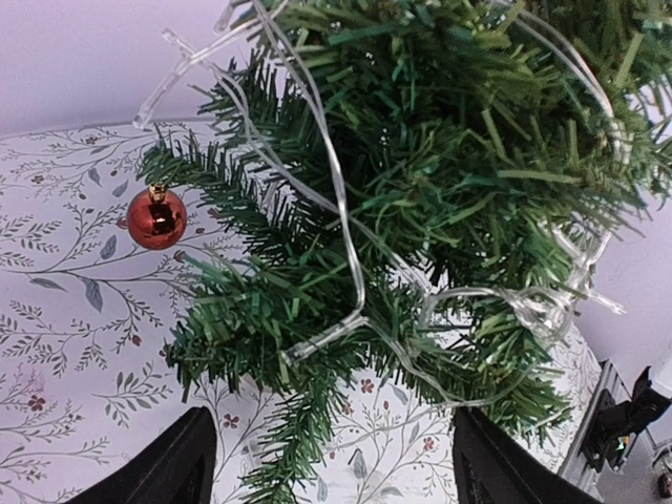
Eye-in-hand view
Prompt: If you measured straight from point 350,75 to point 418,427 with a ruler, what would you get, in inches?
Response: Looks like 14.1 inches.

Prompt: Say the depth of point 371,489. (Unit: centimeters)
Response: Roughly 28.0 centimeters.

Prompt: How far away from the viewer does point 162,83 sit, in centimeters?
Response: That's 42.6 centimeters.

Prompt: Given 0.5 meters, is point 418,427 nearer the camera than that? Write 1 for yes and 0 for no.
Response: 1

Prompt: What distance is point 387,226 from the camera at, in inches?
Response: 4.2 inches, roughly.

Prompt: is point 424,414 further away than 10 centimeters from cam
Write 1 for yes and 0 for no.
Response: 1

